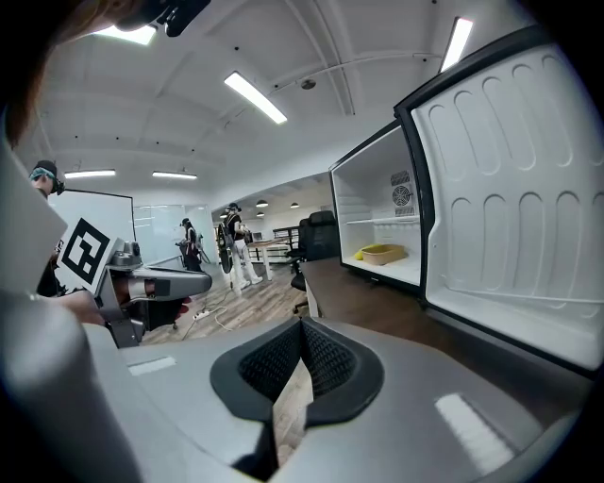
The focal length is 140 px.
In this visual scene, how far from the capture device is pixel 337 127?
2.74 metres

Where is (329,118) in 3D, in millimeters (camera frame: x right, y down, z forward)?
(645, -2919, 2709)

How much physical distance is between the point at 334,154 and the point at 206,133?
306.3cm

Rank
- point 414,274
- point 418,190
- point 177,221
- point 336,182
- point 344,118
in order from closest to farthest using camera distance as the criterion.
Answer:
point 418,190 → point 414,274 → point 336,182 → point 344,118 → point 177,221

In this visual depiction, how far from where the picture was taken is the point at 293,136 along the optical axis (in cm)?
304.7

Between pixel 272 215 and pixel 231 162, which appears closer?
pixel 231 162

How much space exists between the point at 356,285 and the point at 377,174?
502 millimetres

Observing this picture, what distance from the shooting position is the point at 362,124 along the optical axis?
2555 mm

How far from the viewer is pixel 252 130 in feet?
9.37

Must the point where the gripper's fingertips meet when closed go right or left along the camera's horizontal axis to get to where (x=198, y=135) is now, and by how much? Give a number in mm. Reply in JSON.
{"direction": "left", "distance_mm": 2432}

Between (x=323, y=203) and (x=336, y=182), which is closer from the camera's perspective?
(x=336, y=182)

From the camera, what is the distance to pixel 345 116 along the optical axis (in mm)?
2605

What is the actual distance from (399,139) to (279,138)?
377.7cm

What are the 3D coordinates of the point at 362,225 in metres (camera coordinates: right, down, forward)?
(0.294, -0.078, 0.660)

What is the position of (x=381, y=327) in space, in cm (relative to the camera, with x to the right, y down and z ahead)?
(17.4, 18.9, 26.1)

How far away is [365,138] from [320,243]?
280.1cm

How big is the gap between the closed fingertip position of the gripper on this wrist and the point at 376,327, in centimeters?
27.1

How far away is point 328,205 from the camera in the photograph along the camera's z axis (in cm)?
425.9

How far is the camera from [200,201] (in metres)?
4.14

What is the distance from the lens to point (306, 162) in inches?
123.61

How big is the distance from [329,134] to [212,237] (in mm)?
4746

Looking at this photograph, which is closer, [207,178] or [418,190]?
[418,190]

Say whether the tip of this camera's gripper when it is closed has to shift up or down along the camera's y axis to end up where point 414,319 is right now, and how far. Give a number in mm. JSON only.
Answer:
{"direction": "down", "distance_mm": 125}

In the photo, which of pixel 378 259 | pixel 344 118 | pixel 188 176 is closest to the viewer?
pixel 378 259

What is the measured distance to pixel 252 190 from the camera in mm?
3719

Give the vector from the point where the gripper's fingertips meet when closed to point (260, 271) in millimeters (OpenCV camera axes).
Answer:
(-1039, 688, 3360)

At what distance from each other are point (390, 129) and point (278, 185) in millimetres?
3489
